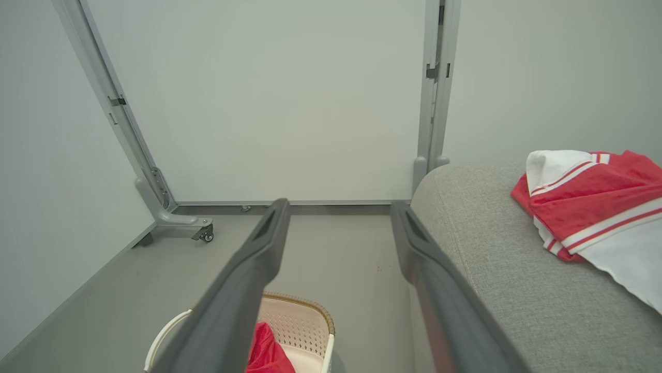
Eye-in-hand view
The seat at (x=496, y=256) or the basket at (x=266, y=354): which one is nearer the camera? seat
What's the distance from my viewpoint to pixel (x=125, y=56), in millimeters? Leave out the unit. 767
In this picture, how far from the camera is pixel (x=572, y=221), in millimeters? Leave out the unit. 252
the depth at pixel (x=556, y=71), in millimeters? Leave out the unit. 627
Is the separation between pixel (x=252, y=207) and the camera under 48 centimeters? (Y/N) N
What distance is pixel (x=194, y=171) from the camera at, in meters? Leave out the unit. 0.951
